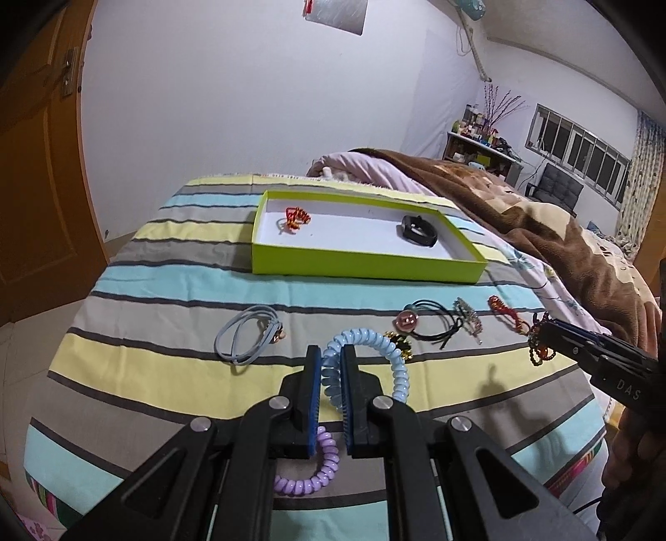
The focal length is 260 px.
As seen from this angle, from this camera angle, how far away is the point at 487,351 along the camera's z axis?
21.3 cm

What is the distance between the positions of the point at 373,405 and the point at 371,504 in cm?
9.7

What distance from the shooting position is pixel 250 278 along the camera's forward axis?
24.0 centimetres

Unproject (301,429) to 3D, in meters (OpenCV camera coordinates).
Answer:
(-0.008, 0.041, 0.065)

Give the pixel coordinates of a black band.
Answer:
(418,231)

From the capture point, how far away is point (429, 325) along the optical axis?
0.753 feet

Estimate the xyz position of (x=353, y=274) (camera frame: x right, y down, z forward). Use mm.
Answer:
(25, -11, 260)

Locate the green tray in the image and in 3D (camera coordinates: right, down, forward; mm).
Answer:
[366,264], at (38, -21, 253)

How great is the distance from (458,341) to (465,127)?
104.46 inches

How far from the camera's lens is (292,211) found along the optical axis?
1.081ft

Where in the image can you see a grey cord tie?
(245, 333)

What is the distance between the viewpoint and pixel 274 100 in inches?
40.97

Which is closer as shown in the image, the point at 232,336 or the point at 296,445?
the point at 296,445

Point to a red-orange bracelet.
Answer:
[295, 217]

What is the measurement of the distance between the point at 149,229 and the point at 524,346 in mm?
492

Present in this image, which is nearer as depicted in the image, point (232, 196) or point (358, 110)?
point (232, 196)

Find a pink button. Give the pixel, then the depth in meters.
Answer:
[406, 320], 0.220 meters

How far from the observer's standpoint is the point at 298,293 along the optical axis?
23.6 centimetres

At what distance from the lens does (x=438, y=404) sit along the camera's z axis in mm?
166

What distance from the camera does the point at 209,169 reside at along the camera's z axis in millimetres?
1097

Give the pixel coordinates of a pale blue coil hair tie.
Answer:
[391,358]

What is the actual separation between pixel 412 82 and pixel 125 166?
1.918 meters

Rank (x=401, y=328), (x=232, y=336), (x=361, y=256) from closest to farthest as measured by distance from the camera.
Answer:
1. (x=232, y=336)
2. (x=401, y=328)
3. (x=361, y=256)
